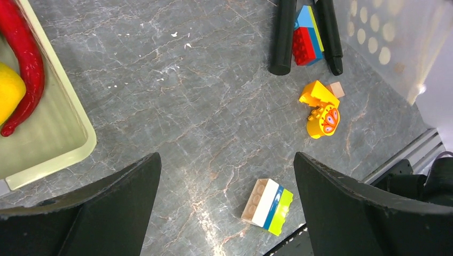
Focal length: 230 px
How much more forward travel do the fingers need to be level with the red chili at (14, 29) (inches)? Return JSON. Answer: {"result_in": 5.7}
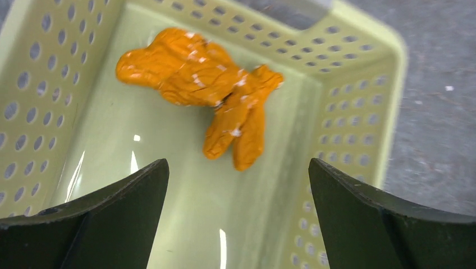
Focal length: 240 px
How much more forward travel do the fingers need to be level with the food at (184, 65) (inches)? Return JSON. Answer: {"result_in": 2.9}
